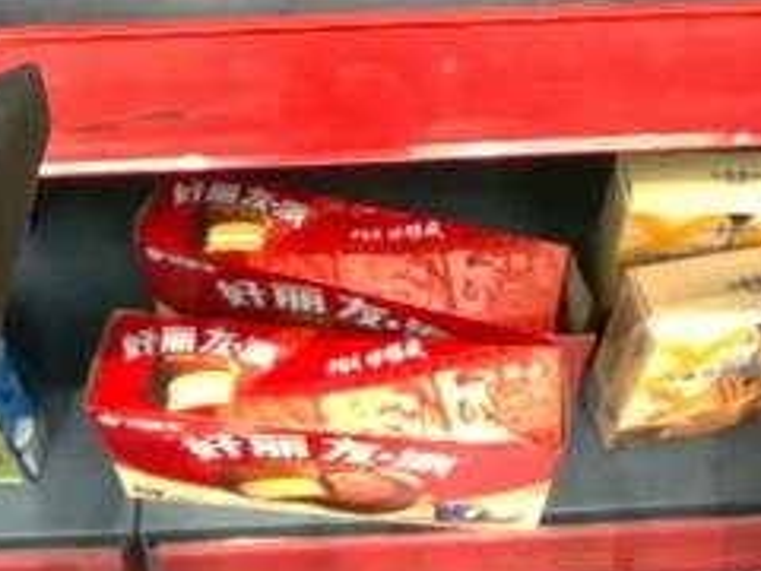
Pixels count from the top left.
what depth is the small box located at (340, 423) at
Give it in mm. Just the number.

498

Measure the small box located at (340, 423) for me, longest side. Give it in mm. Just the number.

234

